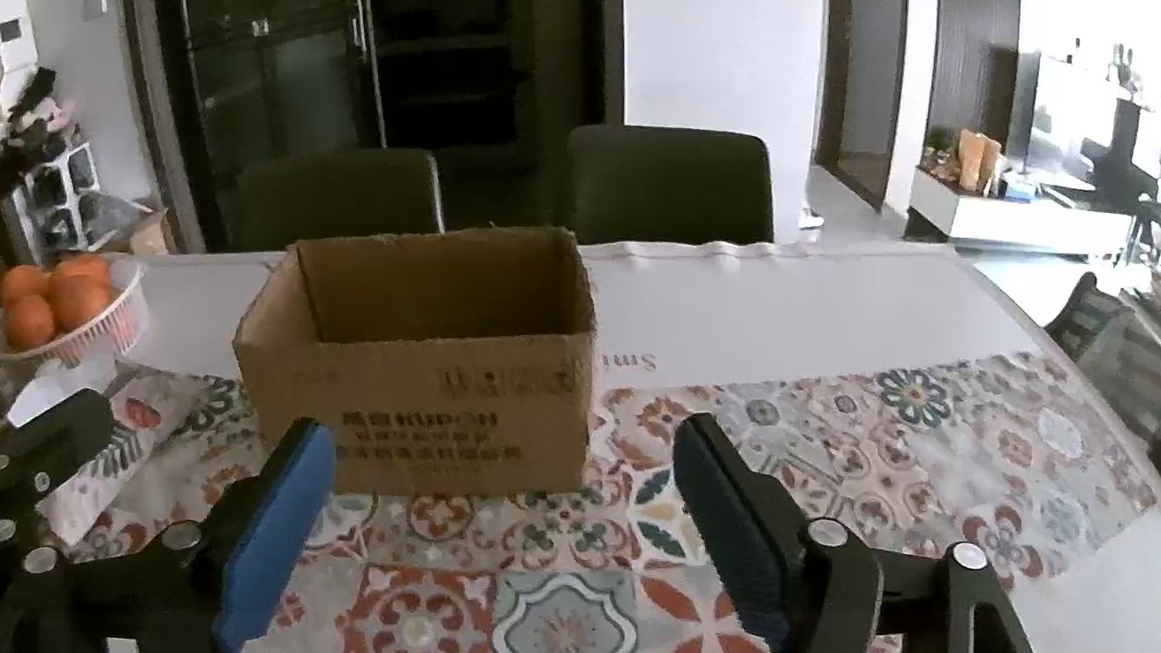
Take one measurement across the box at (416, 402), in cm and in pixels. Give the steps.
Real span ≈ 20.2 cm
Edge pixels: (411, 236), (419, 493)
Apparent span = √((419 − 411)² + (493 − 236)²) = 257 px
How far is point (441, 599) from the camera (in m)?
0.311
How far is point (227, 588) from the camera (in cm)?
6.7
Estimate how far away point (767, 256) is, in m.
0.681
